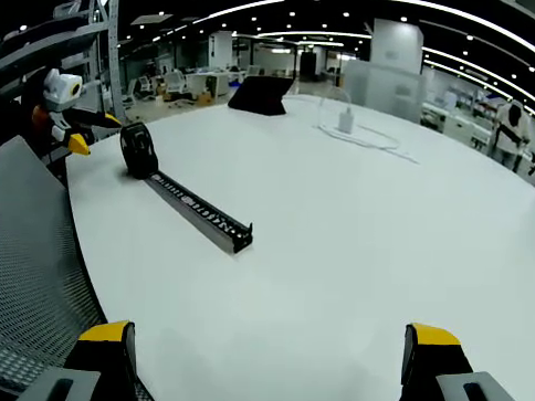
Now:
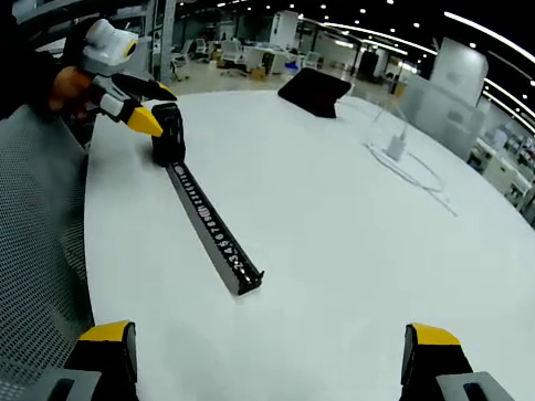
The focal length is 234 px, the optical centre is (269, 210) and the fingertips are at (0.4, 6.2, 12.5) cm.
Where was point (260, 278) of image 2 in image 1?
[250, 232]
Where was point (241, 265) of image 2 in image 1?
[231, 227]
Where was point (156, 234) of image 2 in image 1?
[147, 228]
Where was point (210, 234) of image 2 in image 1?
[197, 213]
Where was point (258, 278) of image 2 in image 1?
[248, 233]
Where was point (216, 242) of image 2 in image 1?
[204, 217]
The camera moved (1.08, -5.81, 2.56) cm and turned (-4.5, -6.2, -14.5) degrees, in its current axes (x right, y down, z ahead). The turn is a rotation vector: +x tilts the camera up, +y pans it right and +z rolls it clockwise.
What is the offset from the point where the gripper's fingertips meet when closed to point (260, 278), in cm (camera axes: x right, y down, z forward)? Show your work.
Same point in image 1: (250, 232)
Lens distortion: small
Corrected for the turn = (250, 232) rotated by (4.5, 6.2, 14.5) degrees = (273, 211)
Disparity in y = 211 − 278 = -67 px
Pixels from centre = 211 − 210 = 1 px
Depth = (focal length × move down − pixels from centre × move ahead) / disparity = (234 × (-5.81) − 1 × 2.56) / (-67) = (-1359.54 − 2.56) / (-67) = -1362.1 / (-67) = 20.3 cm
Right of the camera ≈ -0.8 cm
Down from the camera ≈ 6.1 cm
Offset = (right, down, depth) − fingertips = (-0.8, 6.1, 20.3) − (0.4, 6.2, 12.5) = (-1.2, -0.1, 7.8) cm
If I closed now, would that point be between the fingertips? no
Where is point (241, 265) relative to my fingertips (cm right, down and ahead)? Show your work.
Same point in image 1: (231, 227)
Lens distortion: small
Corrected for the turn = (231, 227) rotated by (4.5, 6.2, 14.5) degrees = (256, 202)
Disparity in y = 202 − 265 = -63 px
Pixels from centre = 202 − 210 = -8 px
Depth = (focal length × move down − pixels from centre × move ahead) / disparity = (234 × (-5.81) − (-8) × 2.56) / (-63) = (-1359.54 − (-20.48)) / (-63) = -1339.06 / (-63) = 21.3 cm
Right of the camera ≈ -2.6 cm
Down from the camera ≈ 5.2 cm
Offset = (right, down, depth) − fingertips = (-2.6, 5.2, 21.3) − (0.4, 6.2, 12.5) = (-3.0, -1.0, 8.8) cm
If I closed now, would that point be between the fingertips? no
